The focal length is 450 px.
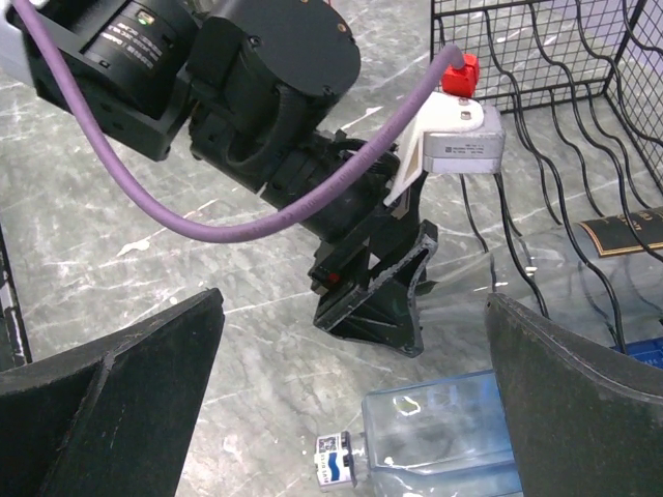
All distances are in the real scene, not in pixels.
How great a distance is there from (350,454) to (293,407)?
0.098 metres

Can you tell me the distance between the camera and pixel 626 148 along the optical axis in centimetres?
43.3

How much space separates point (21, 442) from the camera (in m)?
0.070

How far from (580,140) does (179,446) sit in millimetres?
473

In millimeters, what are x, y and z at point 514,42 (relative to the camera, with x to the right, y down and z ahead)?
(227, -255, 537)

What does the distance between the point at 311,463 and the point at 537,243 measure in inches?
9.30

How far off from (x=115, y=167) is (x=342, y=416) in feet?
0.824

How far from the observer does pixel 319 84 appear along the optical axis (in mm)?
198

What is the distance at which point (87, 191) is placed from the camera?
0.531 meters

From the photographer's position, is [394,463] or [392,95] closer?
[394,463]

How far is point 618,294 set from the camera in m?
0.291

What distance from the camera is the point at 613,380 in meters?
0.071

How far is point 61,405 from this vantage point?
0.257ft

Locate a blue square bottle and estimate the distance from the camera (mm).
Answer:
(438,435), 265 mm

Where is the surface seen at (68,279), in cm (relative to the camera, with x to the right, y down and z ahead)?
(-26.3, 3.1, 47.3)

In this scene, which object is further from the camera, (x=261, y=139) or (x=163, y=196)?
(x=163, y=196)

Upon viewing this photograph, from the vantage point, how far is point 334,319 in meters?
0.285

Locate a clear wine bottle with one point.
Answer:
(552, 274)

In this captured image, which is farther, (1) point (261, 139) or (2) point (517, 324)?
(1) point (261, 139)
